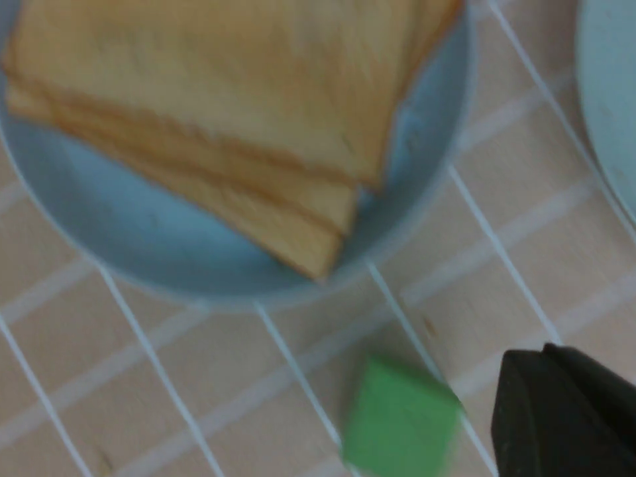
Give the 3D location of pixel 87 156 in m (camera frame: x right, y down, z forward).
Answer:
(-0.096, -0.034, 0.248)

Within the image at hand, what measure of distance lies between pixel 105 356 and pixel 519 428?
7.78 inches

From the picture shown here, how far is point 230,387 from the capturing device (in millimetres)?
249

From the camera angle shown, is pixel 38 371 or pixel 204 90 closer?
pixel 204 90

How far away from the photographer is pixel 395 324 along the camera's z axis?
24.7 centimetres

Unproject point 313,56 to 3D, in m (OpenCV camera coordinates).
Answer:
(-0.001, -0.060, 0.199)

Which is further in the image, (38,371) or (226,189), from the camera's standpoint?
(38,371)

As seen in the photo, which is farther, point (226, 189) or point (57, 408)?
point (57, 408)

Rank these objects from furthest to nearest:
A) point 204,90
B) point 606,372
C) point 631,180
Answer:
1. point 631,180
2. point 204,90
3. point 606,372

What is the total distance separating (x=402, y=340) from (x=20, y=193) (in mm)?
173

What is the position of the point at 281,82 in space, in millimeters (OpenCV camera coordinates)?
(-12, -52, 199)

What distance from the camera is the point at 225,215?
21.4 cm

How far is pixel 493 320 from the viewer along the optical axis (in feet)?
0.80

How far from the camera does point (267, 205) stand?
0.21 metres

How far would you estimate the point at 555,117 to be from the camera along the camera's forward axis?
247 millimetres

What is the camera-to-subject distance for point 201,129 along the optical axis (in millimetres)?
198

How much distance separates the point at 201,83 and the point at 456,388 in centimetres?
15.4

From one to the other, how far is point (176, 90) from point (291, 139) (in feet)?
0.13

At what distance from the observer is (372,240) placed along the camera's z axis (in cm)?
22.8

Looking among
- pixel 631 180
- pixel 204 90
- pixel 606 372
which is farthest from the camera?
pixel 631 180

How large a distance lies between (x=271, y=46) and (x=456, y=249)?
4.34 inches

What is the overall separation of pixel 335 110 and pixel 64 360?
157 millimetres

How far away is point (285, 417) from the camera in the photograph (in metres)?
0.25
